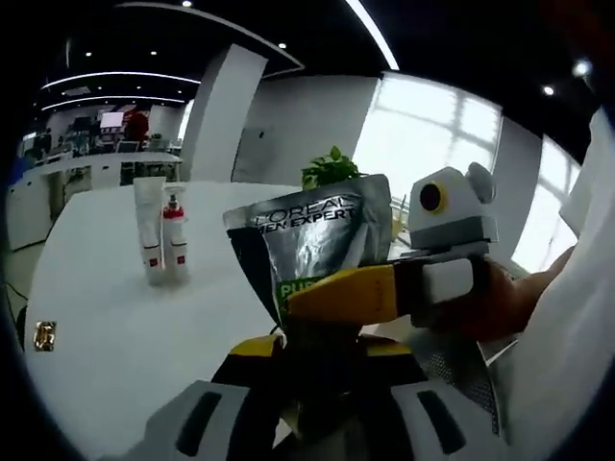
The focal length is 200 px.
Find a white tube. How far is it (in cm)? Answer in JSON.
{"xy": [149, 230], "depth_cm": 24.2}
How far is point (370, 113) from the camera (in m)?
2.221
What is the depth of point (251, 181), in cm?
327.0
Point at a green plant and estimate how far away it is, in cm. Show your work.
Position in the image: (332, 171)
Edge pixels: (301, 173), (352, 160)
Size in the image = sqrt((352 - 301)**2 + (173 - 160)**2) = 53 px
Actual size ~ 31.2 cm
Depth = focal length * actual size / size in the image = 200 * 31.2 / 53 = 117.7 cm
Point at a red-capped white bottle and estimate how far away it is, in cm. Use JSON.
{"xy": [175, 235], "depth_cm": 27.8}
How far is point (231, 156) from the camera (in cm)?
260.1
